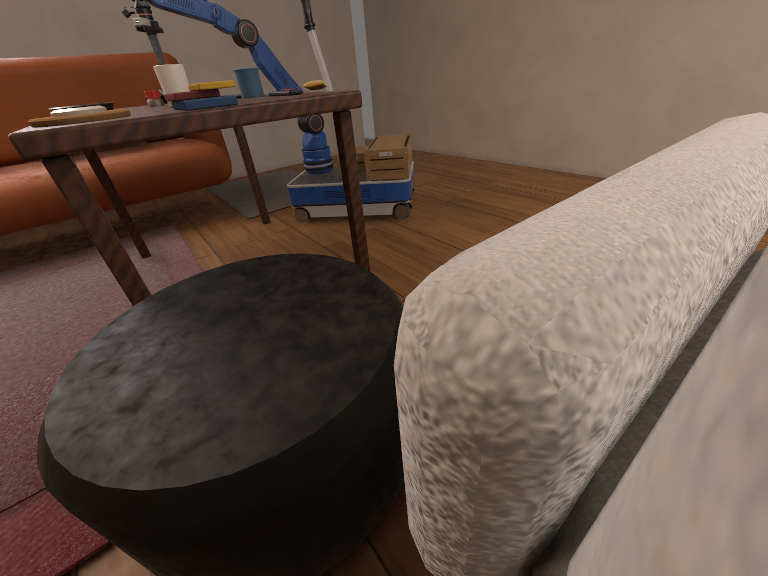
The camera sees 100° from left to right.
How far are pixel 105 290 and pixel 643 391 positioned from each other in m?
2.17

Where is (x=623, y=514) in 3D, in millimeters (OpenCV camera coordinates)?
(63, 60, 85)

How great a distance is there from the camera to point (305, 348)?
638mm

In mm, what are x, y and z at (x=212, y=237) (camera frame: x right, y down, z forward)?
(-1176, -346, 2224)

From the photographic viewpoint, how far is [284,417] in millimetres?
510

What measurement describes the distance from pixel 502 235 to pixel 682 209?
178mm

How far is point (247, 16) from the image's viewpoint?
3.15m

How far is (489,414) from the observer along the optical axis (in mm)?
202

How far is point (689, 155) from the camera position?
40.6 centimetres

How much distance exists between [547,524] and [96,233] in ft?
3.49

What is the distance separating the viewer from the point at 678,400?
0.242ft

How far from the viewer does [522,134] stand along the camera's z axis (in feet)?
9.73

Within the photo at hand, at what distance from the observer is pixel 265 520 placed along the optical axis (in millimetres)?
474

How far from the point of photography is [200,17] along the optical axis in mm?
1643

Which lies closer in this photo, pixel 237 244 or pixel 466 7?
pixel 237 244

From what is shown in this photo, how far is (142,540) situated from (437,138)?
4.02 meters

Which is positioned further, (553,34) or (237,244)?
(553,34)

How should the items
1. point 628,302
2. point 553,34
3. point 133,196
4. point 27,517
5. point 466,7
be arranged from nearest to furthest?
point 628,302
point 27,517
point 133,196
point 553,34
point 466,7

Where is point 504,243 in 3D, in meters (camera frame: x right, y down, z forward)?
(0.098, -0.036, 0.263)

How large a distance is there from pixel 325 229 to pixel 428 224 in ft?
2.25

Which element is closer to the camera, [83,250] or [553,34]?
[83,250]

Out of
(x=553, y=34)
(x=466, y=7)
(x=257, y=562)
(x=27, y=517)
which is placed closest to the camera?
(x=257, y=562)

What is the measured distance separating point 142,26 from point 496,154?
2.85 meters
